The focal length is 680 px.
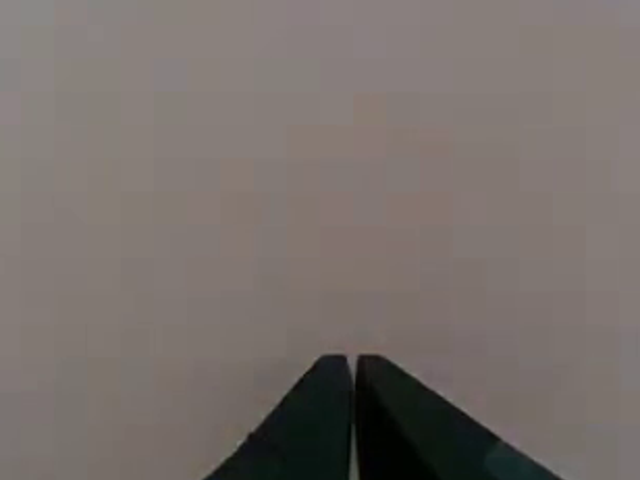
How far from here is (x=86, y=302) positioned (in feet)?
0.361

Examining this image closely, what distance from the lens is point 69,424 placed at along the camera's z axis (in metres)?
0.105

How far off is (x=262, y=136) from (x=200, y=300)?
0.030 metres

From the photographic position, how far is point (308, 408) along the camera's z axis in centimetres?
8.1

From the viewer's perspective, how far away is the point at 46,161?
0.383 ft

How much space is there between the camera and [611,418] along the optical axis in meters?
0.104

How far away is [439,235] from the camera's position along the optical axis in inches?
4.40

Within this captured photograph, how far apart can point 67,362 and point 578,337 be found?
0.082 metres

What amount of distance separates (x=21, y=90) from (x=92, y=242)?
0.105ft

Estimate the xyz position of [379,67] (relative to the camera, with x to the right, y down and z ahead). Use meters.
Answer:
(0.010, -0.030, 0.120)

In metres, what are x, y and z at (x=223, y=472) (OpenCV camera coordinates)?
(-0.009, 0.023, 0.064)

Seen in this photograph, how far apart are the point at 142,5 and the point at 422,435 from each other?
0.304 ft

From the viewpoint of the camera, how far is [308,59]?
0.395ft

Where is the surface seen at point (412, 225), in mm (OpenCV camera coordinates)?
(15, -2, 112)

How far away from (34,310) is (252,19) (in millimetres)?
64

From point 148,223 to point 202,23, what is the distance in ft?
0.125

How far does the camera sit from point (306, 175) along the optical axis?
0.115 meters

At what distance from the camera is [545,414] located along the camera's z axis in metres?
0.104
